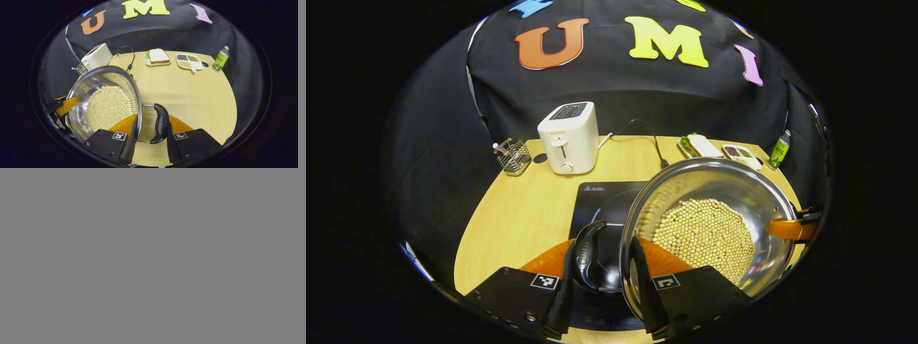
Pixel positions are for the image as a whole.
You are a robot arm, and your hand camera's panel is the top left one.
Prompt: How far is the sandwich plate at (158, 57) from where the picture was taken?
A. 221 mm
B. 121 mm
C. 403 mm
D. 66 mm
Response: C

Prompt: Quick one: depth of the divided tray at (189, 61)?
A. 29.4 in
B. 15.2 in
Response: B

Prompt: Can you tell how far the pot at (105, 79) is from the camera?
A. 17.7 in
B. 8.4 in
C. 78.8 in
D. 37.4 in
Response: B

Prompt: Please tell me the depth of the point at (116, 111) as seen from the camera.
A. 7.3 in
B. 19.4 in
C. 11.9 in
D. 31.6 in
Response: A

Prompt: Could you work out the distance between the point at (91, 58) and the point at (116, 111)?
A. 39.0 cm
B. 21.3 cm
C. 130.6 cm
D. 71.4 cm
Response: A

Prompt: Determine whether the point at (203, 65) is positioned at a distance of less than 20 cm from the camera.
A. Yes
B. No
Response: B

